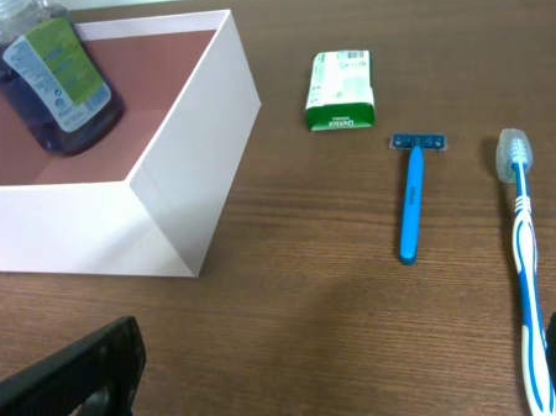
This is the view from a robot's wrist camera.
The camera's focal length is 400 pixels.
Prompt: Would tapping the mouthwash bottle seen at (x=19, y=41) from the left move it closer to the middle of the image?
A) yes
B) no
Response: A) yes

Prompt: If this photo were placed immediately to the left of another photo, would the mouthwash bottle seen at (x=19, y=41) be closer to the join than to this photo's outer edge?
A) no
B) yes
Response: A) no

